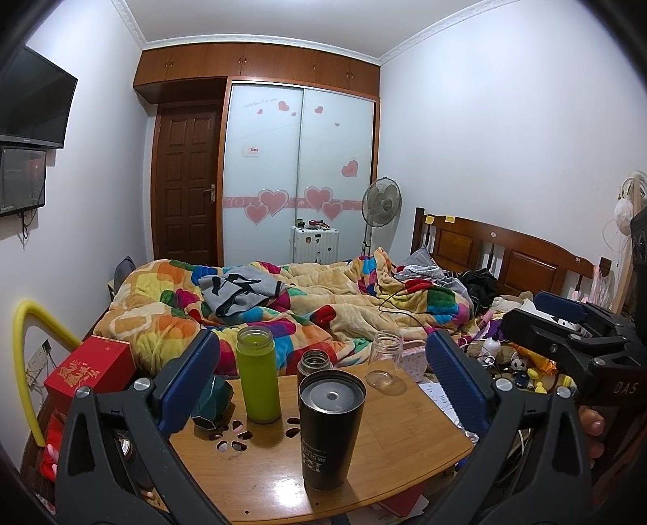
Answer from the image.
**Question:** Work out which of the small brown flask at (314, 364) and the black tumbler at (330, 428) is closer to the camera.
**Answer:** The black tumbler.

**Question:** Which is farther out, the spot at pixel (244, 101) or the green bottle at (258, 374)?
**Answer:** The spot at pixel (244, 101).

**Question:** How far back from the lens is the bamboo tabletop at (396, 436) (m)?
**Answer:** About 0.34 m.

**Question:** please estimate depth for the spot at pixel (431, 375)
Use m.
**Answer:** About 0.76 m.

**Question:** distance from the spot at pixel (431, 375) to the small brown flask at (314, 364) (m)?
**Answer:** About 0.61 m.

